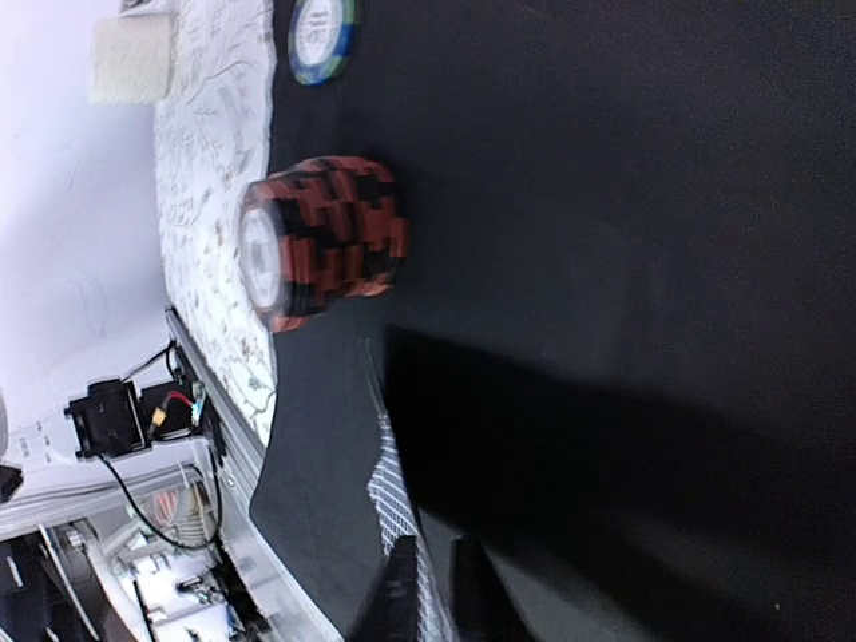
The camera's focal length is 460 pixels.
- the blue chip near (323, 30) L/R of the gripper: left
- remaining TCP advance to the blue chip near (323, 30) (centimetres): 9
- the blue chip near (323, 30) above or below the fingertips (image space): above
